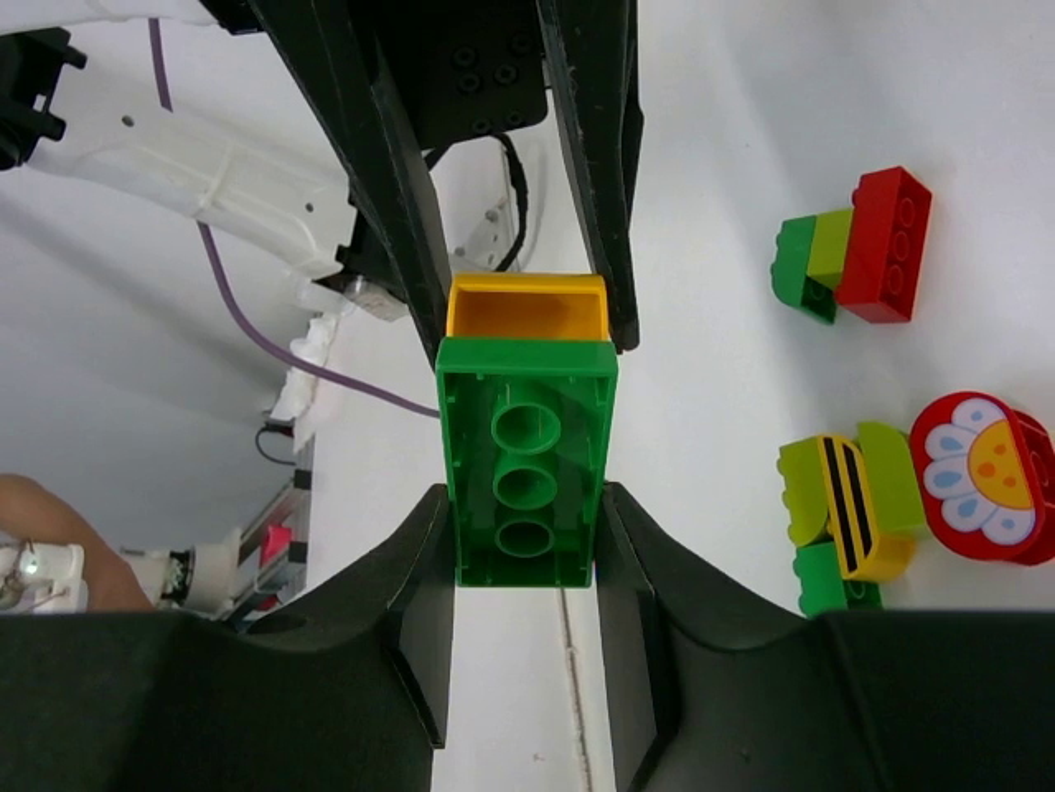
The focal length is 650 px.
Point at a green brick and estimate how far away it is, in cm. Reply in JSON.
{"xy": [525, 405], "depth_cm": 11.6}
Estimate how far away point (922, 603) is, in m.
0.269
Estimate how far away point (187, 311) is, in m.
1.094
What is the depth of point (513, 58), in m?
0.169
